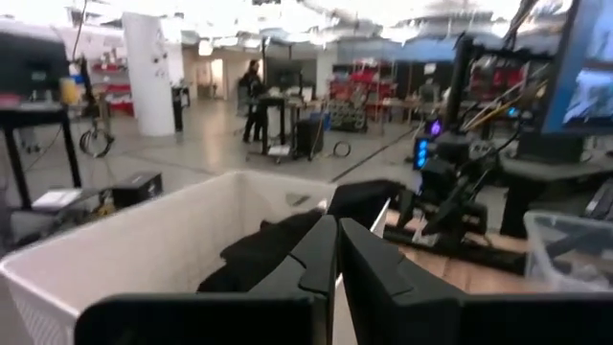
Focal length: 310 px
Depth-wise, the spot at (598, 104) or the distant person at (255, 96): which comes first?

The spot at (598, 104).

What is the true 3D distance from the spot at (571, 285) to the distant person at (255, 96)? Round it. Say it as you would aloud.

Four hundred thirteen centimetres.

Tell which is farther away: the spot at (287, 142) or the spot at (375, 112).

The spot at (375, 112).

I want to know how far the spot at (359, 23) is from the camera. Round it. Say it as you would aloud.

Five hundred sixteen centimetres.

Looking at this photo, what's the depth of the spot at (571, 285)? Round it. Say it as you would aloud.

Thirty-nine centimetres.

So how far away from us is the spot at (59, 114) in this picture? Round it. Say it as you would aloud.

Two hundred twenty centimetres.

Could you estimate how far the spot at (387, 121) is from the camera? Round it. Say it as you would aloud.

Five hundred forty-three centimetres.

